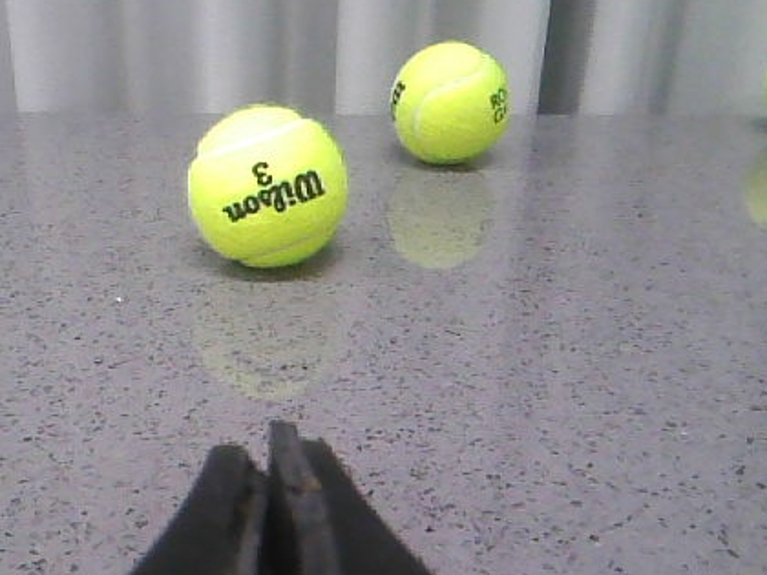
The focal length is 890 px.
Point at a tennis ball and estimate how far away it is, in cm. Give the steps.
Position in the image: (269, 176)
Edges: (267, 106), (267, 267)
Size in pixels = 267 - 106 = 161 px
Actual size: about 6.7 cm
Distance from the camera = focal length * actual size / size in pixels = 890 * 6.7 / 161 = 37.0 cm
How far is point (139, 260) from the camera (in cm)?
40.1
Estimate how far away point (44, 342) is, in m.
0.33
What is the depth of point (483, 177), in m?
0.50
